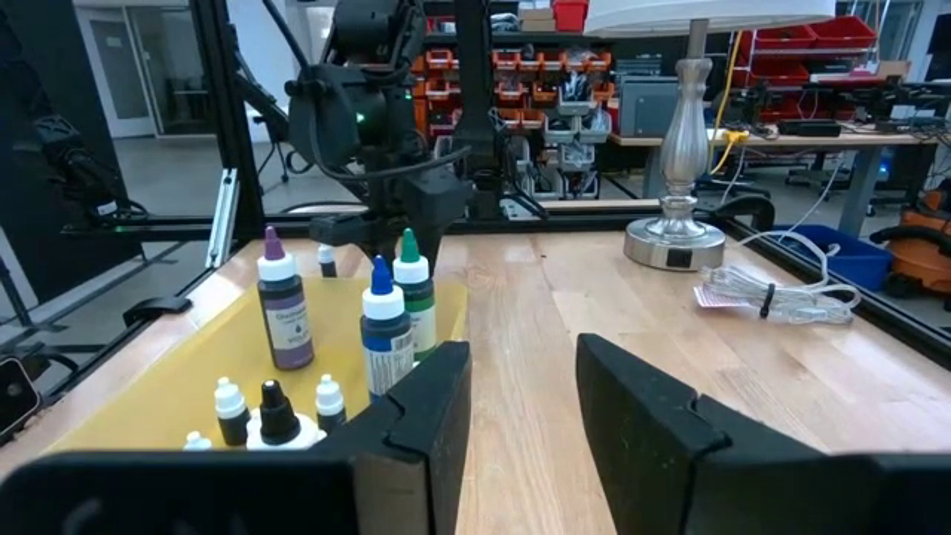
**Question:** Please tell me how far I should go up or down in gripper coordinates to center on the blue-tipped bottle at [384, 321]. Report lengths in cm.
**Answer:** 8.6 down

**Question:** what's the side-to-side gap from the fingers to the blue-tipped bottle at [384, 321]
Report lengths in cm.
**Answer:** 7.2 to the left

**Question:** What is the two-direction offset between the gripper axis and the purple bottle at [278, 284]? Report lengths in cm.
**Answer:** 16.7 to the left; 8.7 down

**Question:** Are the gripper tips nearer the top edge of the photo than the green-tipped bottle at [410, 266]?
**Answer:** no

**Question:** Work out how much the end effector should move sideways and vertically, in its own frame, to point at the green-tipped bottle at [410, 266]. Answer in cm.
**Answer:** 6.2 to the left; 6.9 down

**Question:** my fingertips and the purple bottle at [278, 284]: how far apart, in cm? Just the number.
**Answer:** 31.2

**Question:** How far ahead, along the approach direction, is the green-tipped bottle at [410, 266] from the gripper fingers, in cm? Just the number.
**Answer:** 24.2

